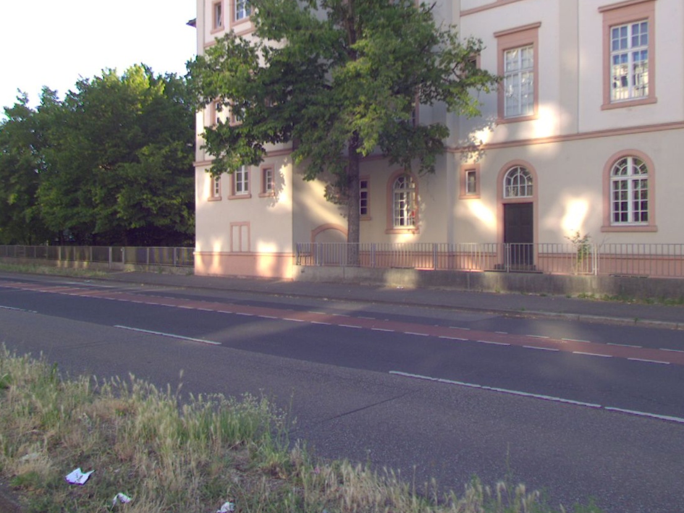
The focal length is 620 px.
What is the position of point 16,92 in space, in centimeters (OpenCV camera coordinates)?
(-2364, -1154, 4289)

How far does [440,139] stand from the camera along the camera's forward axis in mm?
22886

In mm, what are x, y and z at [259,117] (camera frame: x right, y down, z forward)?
(-2757, -4538, 20347)

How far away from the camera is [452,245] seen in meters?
23.1

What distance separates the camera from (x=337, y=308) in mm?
15423

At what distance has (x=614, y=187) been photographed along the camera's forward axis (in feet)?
65.2

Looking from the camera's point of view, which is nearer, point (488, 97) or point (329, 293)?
point (329, 293)

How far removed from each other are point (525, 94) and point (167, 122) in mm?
19189

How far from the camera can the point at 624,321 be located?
1271 cm

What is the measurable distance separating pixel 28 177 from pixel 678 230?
32747 millimetres

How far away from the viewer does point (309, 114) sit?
18717mm

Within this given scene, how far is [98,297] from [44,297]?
1574mm

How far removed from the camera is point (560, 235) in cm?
2072

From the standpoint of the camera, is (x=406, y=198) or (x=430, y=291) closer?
(x=430, y=291)

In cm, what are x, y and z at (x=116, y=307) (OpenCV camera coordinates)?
(-551, 121, 1479)

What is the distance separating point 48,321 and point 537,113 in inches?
656

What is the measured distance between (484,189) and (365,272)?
5.49 meters

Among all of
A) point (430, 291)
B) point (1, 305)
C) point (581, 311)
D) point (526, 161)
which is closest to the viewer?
point (581, 311)

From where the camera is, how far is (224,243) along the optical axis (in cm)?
2508

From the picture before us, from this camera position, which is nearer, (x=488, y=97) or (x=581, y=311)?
(x=581, y=311)

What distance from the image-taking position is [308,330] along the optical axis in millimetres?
10843

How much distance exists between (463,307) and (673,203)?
26.8 feet

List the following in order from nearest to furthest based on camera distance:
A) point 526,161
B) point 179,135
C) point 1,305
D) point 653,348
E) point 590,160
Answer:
point 653,348 → point 1,305 → point 590,160 → point 526,161 → point 179,135
